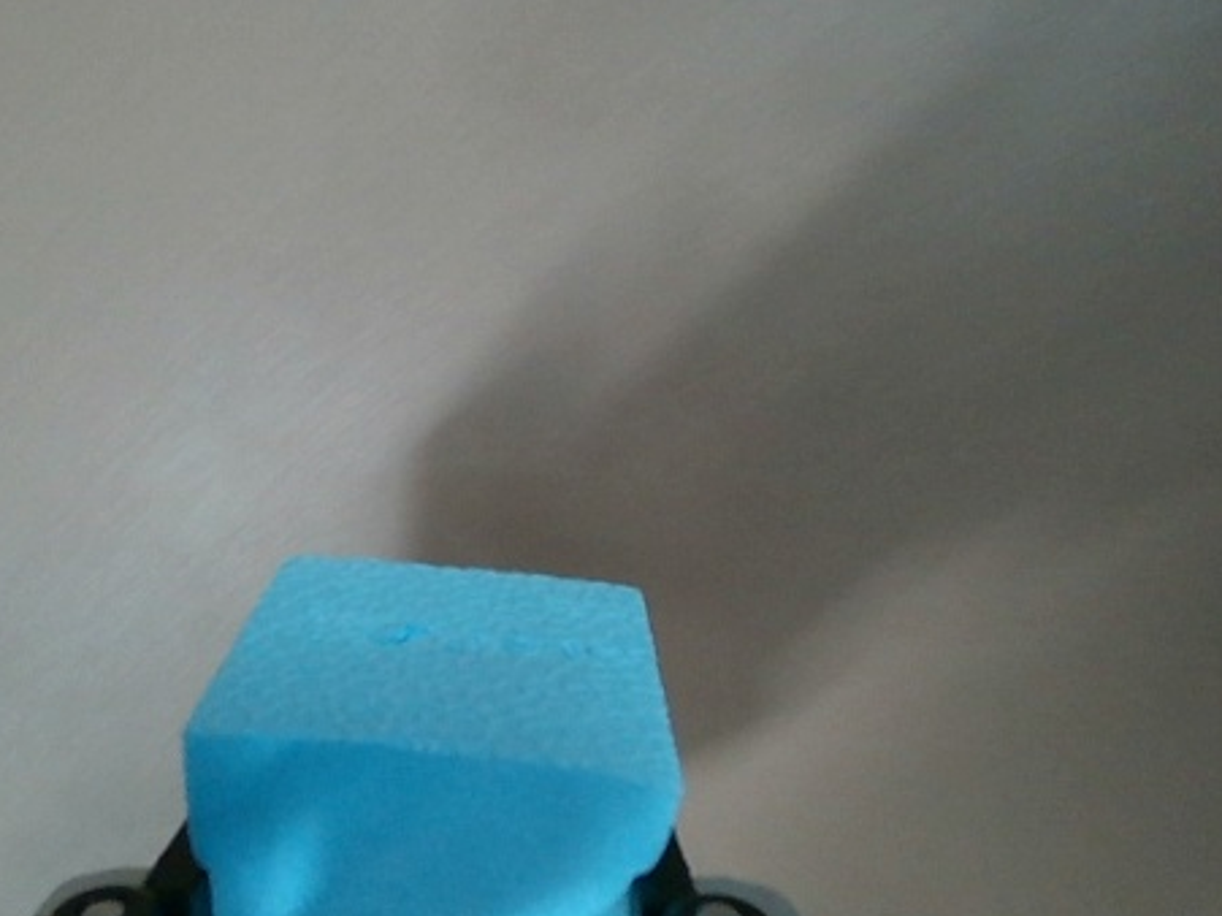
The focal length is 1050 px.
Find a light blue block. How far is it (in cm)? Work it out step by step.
Pixel: (434, 765)
Edge pixels: (191, 827), (670, 827)
Span in the image = 670 - 191 = 479 px
Physical span ~ 5.5 cm
Distance from the camera = focal length * physical span / span in the image = 1050 * 5.5 / 479 = 12.1 cm
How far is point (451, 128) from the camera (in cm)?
19.1
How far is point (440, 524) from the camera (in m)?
0.209
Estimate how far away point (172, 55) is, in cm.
19.3
